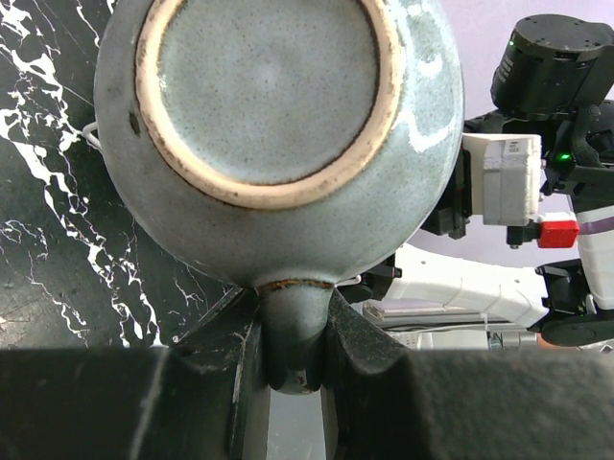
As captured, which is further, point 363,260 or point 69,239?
point 69,239

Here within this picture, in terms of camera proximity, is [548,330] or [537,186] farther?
[548,330]

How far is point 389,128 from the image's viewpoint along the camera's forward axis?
0.261ft

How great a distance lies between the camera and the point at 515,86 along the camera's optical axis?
10.65 inches

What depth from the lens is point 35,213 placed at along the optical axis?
245mm

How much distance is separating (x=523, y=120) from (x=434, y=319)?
1.933 feet

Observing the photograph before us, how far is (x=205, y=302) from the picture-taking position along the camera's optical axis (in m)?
0.381

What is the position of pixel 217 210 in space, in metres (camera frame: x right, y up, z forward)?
(-0.018, 0.005, 0.083)

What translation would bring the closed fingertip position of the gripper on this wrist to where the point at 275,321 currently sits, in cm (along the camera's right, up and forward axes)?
(-0.4, -0.3, -5.7)

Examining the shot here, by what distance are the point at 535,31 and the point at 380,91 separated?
25.7 cm

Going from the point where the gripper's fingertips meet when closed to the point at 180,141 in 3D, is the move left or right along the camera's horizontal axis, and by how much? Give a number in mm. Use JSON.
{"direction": "left", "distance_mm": 23}

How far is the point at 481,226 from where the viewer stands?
710 millimetres

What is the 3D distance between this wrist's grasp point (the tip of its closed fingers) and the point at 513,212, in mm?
132

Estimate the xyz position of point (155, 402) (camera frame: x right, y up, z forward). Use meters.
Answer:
(-0.012, -0.014, 0.031)

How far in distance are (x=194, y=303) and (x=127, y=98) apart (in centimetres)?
30.9

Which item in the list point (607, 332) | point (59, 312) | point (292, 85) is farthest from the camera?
point (607, 332)

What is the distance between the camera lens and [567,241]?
213mm

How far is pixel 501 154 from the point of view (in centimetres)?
20.0

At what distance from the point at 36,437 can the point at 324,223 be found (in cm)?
6.3

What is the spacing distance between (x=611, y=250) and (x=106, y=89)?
41.4 centimetres

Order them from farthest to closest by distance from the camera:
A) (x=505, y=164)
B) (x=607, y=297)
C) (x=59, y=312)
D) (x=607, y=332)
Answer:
(x=607, y=332), (x=607, y=297), (x=59, y=312), (x=505, y=164)

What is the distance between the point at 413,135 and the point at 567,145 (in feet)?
0.877

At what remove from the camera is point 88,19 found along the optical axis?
30.2 centimetres

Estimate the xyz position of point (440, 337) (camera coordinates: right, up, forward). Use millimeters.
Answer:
(306, -229, 813)

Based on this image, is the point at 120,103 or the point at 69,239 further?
the point at 69,239

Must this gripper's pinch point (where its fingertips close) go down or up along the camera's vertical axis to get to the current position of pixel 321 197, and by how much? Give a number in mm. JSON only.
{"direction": "up", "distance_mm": 26}

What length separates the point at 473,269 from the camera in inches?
17.32
